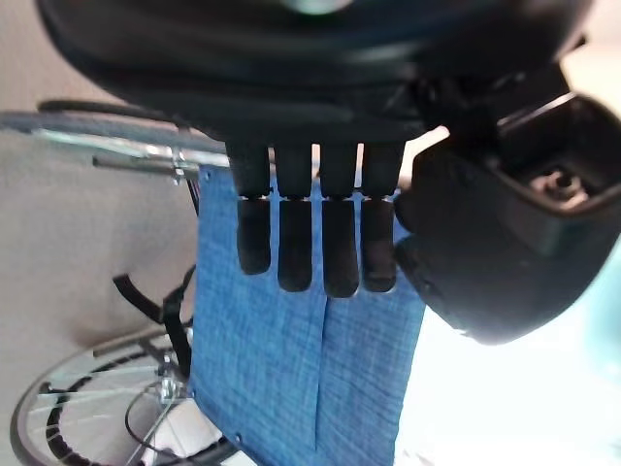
I want the one farther from the camera, the point at (302, 159) or the point at (116, 237). The point at (116, 237)
I want the one farther from the camera, the point at (603, 231) or the point at (444, 274). The point at (444, 274)
I want the one farther from the camera, the point at (64, 172) or the point at (460, 259). The point at (64, 172)
Tell me the distance from the viewpoint to the point at (358, 372). About 34.8 centimetres
How far off is the point at (116, 237) from the point at (302, 159)? About 88.3 centimetres
